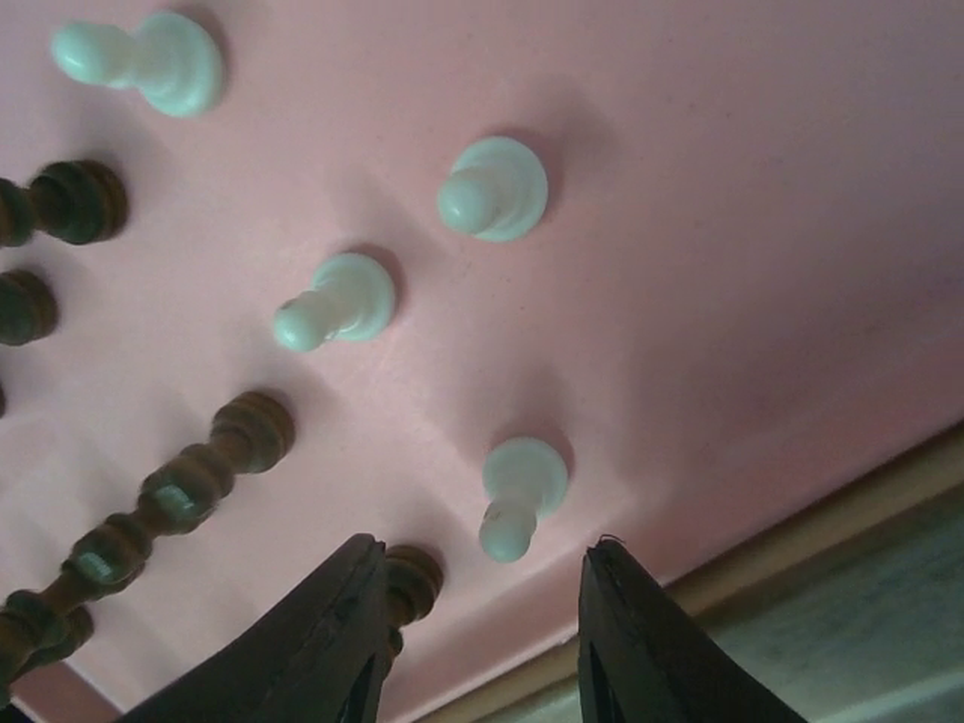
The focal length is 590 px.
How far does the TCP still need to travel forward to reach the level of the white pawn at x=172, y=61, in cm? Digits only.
3.1
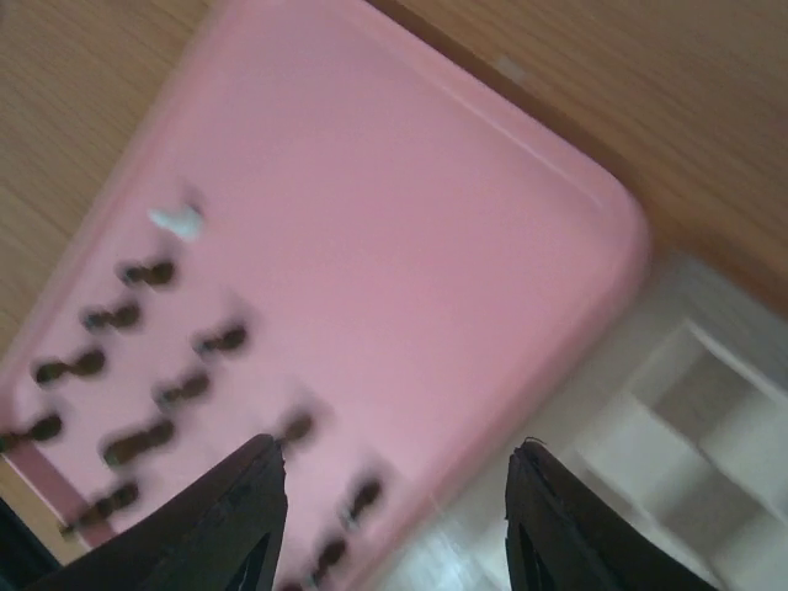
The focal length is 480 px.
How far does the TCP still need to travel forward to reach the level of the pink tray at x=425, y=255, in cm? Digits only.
13.2
